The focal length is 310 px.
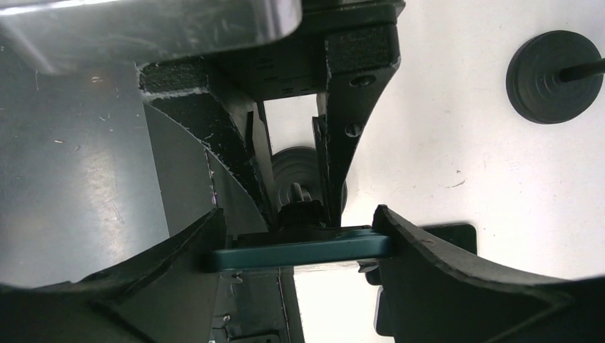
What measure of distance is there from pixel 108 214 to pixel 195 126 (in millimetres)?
357

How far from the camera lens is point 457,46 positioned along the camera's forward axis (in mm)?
384

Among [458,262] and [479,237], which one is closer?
[458,262]

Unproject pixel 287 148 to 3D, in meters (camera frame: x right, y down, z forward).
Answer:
(-0.019, -0.033, 0.390)

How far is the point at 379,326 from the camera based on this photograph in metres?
0.41

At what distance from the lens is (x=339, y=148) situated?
14.9 cm

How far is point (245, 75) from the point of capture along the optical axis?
0.388 feet

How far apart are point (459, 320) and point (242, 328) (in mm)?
396

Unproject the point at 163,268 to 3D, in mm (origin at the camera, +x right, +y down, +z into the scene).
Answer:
(-38, 25, 82)

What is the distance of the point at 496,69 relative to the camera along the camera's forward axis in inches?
15.29

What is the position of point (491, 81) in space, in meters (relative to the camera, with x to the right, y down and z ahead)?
(0.240, -0.118, 0.390)

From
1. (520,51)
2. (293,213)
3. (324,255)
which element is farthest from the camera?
(520,51)

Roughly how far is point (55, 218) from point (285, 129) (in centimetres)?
31.7

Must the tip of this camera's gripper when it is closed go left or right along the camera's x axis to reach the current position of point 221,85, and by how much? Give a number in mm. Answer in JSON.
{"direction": "left", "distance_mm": 27}

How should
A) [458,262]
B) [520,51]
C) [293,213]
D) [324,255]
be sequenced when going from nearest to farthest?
[458,262]
[324,255]
[293,213]
[520,51]

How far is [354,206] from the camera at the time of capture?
0.40 m

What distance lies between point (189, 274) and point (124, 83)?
36.4 centimetres

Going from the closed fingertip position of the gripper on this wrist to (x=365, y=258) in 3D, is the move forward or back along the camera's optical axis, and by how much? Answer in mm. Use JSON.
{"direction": "back", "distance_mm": 29}

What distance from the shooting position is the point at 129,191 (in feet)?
1.28

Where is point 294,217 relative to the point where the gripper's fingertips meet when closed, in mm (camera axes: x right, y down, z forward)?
(-4, 7, 31)

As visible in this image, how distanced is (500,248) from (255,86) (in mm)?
424

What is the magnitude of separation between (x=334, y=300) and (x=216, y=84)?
375 mm

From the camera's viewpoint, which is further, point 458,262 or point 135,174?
point 135,174

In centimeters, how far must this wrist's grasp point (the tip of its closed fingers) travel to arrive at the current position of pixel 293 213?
3.4

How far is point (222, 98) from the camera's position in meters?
0.10

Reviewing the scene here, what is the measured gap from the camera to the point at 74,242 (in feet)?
1.29

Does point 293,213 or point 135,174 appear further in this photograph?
point 135,174
